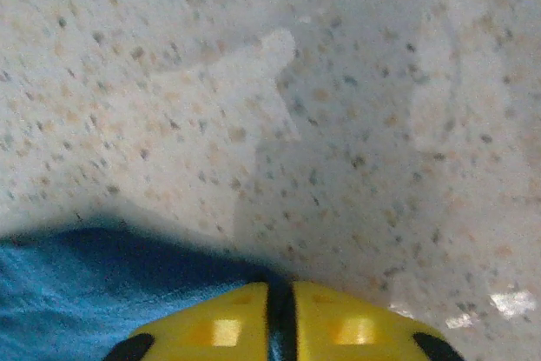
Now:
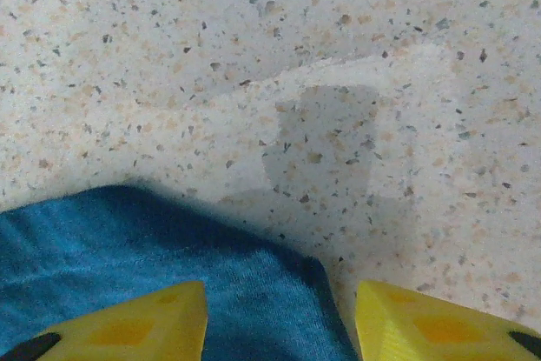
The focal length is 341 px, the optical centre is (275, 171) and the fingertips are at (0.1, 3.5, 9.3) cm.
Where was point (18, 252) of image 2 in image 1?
out of view
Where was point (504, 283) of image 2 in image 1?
[494, 258]
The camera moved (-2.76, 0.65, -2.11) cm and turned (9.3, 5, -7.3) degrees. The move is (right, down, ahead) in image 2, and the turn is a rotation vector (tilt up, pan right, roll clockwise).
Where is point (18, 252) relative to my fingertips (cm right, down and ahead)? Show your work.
Match in image 1: out of view, so can't triangulate
Depth by eye ≈ 11.7 cm
Right of the camera = (x - centre x) · depth / focal length = (18 - 275) · 11.7 / 341 = -8.8 cm
Down from the camera = (y - centre y) · depth / focal length = (252 - 171) · 11.7 / 341 = 2.8 cm
Offset = (right, down, depth) - fingertips = (-8.8, 2.8, 11.7) - (0.1, 3.5, 9.3) = (-8.9, -0.7, 2.4) cm
Would closing now pinch that exact spot? no
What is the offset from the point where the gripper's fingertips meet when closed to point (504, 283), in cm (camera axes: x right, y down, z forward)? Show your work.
Match in image 1: (494, 258)
Lens distortion: small
Without the rotation = (494, 258) rotated by (-9.3, -5, 7.3) degrees = (450, 340)
Shift in y = 340 - 283 = 57 px
Pixels from centre = 340 - 171 = 169 px
Depth = (focal length · move down - pixels from centre · move ahead) / shift = (341 · 0.65 - 169 · (-2.11)) / 57 = (221.65 - (-356.59)) / 57 = 578.24 / 57 = 10.1 cm
Right of the camera ≈ 6.9 cm
Down from the camera ≈ 3.4 cm
Offset = (right, down, depth) - fingertips = (6.9, 3.4, 10.1) - (0.1, 3.5, 9.3) = (6.8, -0.1, 0.8) cm
Would closing now pinch that exact spot? no
